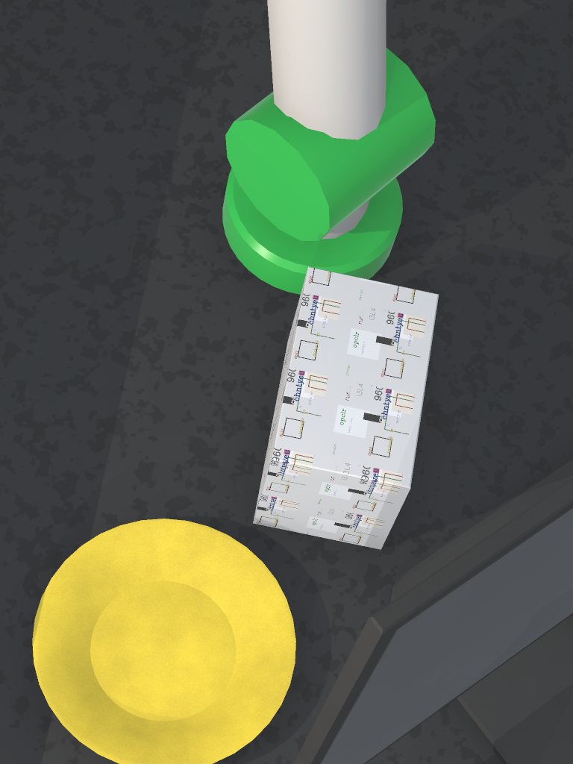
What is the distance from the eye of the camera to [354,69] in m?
1.015

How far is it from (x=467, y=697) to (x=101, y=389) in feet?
0.986

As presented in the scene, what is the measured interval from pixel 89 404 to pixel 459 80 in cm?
37.6

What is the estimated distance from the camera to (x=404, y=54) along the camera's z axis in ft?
4.165

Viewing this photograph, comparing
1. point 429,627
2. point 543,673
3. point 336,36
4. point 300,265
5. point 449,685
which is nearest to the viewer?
point 429,627

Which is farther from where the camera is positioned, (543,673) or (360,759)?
(543,673)

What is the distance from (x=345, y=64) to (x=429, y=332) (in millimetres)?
168

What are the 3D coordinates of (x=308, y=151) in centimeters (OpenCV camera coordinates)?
(1.3, -13.8, 104.6)

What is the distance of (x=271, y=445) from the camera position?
104.3 centimetres

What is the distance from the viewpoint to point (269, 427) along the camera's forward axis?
44.07 inches

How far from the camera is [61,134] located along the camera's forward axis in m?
1.200

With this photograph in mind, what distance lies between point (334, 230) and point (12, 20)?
11.51 inches

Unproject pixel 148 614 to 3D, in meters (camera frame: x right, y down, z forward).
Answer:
(-0.083, 0.140, 1.048)

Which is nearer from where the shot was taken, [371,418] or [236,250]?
[371,418]

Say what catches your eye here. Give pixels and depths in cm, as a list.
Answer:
- plate [164,644]: 104.1 cm

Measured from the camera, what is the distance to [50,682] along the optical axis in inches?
39.65

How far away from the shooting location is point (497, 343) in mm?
1169

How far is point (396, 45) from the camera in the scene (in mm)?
1272
